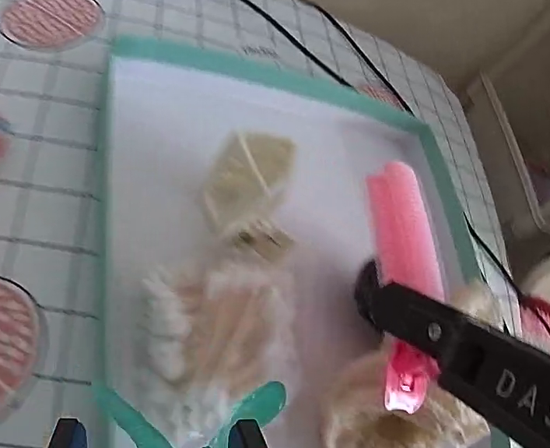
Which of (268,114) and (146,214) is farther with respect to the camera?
(268,114)

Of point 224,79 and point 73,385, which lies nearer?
point 73,385

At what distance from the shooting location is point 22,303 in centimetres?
17.5

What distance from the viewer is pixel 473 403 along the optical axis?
0.341 feet

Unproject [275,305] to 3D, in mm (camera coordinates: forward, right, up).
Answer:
(199, 0, -34)

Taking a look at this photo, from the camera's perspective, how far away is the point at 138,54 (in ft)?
0.81

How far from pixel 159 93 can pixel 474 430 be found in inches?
9.62

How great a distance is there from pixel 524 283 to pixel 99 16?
384 millimetres

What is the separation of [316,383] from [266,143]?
115mm

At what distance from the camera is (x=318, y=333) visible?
240 mm

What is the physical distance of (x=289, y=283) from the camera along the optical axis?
0.21 meters

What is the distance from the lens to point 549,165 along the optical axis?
580 mm

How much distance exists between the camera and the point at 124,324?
0.18m

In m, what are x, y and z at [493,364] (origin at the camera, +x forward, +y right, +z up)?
(0.102, 0.053, -0.030)

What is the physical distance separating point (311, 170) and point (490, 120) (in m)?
0.34

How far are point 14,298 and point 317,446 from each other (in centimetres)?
15.5

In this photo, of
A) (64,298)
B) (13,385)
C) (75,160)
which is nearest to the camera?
(13,385)

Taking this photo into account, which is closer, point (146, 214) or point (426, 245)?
point (426, 245)

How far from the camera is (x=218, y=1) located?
0.35 metres

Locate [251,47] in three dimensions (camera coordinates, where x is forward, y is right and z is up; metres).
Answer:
(0.334, -0.011, 0.129)

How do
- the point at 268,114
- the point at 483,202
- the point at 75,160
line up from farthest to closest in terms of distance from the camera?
the point at 483,202, the point at 268,114, the point at 75,160

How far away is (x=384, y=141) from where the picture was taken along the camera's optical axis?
343 mm

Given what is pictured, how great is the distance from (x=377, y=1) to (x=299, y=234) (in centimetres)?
35.6
